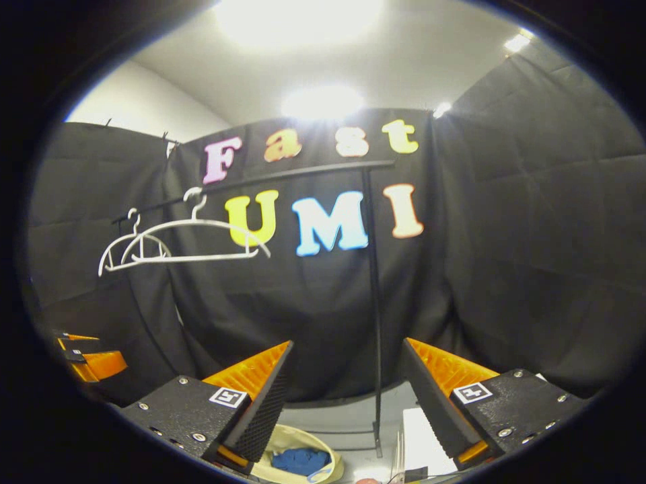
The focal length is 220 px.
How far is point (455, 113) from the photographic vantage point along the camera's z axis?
2.596 feet

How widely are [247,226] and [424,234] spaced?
96.8cm

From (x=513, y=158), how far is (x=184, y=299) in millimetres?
1802

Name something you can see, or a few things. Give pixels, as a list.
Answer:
- blue clothes (300, 462)
- hangers (177, 242)
- hamper (279, 440)

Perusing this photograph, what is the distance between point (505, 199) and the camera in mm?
587

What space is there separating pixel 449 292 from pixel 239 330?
1184mm

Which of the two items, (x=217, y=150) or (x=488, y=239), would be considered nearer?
(x=488, y=239)

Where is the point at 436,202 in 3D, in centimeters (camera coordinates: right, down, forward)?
(61.9, -25.7, 105.1)

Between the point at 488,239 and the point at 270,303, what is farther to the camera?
the point at 270,303

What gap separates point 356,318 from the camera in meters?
1.01

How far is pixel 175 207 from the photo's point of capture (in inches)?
45.32

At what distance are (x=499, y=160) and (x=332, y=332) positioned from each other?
1179 mm

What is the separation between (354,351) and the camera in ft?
3.29

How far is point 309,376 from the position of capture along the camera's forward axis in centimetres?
98.3

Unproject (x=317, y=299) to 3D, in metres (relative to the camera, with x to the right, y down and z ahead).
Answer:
(-0.032, 0.318, 1.018)

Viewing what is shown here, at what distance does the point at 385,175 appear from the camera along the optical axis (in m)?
1.07

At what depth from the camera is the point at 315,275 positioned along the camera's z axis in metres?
1.04

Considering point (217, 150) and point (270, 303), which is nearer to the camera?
point (270, 303)
